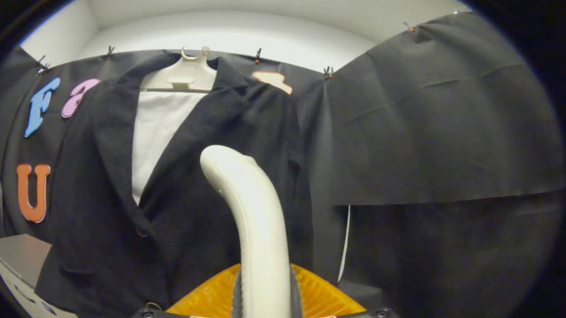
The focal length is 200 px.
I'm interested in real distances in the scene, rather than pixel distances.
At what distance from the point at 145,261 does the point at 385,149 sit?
0.673 meters

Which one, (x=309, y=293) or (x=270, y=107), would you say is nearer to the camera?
(x=309, y=293)

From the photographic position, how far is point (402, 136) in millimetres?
537

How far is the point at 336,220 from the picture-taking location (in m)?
0.790

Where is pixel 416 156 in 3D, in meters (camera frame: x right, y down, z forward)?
(0.377, -0.021, 0.484)

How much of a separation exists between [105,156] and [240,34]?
1.241 m

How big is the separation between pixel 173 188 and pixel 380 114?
660 millimetres

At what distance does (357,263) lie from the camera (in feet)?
2.248

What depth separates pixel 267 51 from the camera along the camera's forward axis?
3.266 feet

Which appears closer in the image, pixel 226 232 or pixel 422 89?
pixel 226 232

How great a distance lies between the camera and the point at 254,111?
0.305 m

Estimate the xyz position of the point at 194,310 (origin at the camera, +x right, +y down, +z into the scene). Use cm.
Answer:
(-4.0, 7.7, 5.9)

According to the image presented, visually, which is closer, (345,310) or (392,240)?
(345,310)

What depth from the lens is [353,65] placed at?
78.5 cm

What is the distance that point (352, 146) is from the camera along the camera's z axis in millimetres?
741

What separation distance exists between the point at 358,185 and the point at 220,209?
55.5cm

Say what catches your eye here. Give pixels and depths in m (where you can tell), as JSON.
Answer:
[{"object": "pale hanger", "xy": [185, 75]}, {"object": "white shirt", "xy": [160, 132], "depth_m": 0.253}]

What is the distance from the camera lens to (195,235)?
210mm
